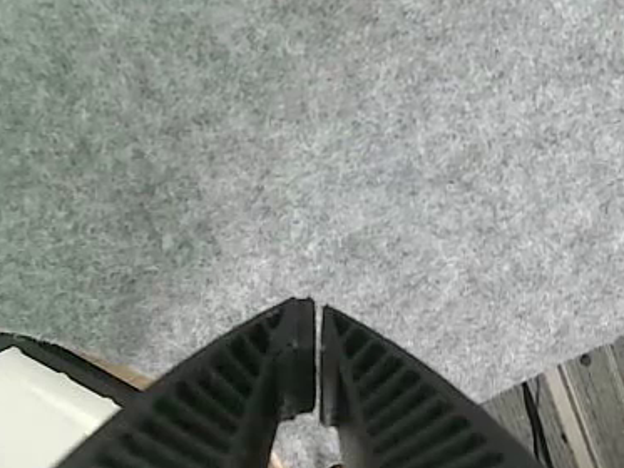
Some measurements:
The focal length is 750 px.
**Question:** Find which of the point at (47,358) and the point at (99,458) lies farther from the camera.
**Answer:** I'd go with the point at (47,358).

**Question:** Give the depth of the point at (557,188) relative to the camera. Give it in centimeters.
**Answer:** I'd estimate 24.2 centimeters.

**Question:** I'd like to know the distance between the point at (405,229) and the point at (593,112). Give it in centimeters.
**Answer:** Roughly 7.1 centimeters.

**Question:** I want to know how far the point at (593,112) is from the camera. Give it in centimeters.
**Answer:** It's about 23.5 centimeters away.

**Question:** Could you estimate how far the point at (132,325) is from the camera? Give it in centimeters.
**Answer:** Roughly 23.7 centimeters.

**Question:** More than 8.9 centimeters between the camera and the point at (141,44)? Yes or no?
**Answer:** yes

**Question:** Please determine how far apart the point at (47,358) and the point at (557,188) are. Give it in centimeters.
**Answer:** It comes to 16.7 centimeters.

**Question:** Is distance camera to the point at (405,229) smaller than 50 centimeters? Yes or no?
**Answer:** yes

